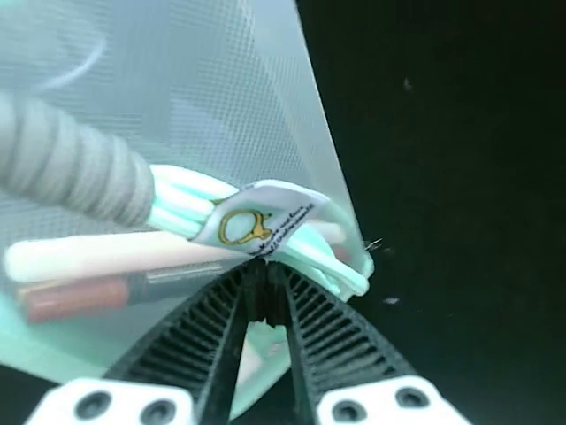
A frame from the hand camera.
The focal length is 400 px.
The 3D distance between the spot at pixel (529, 273) and the spot at pixel (551, 57) comes to 16.1 centimeters.
For the spot at pixel (352, 122) versus the spot at pixel (431, 272), closer to the camera is the spot at pixel (431, 272).
The range from the camera to the spot at pixel (529, 273) is 22.1 centimeters.
The spot at pixel (544, 335) appears at a camera distance of 20.5 centimeters.
The real-world distance between the spot at pixel (431, 272) and the spot at pixel (31, 390) is approximately 29.7 centimeters.
Depth-wise, of the spot at pixel (551, 57) and the spot at pixel (254, 298), the nearer is the spot at pixel (254, 298).
